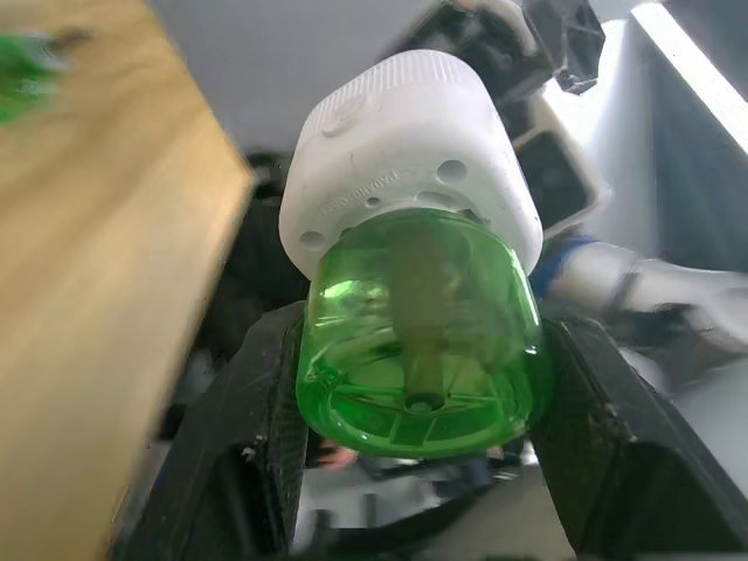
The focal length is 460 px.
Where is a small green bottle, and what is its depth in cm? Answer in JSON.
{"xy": [424, 362], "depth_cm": 6.9}
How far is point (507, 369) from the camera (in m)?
0.069
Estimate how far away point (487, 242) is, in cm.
8.3
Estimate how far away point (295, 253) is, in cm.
10.0
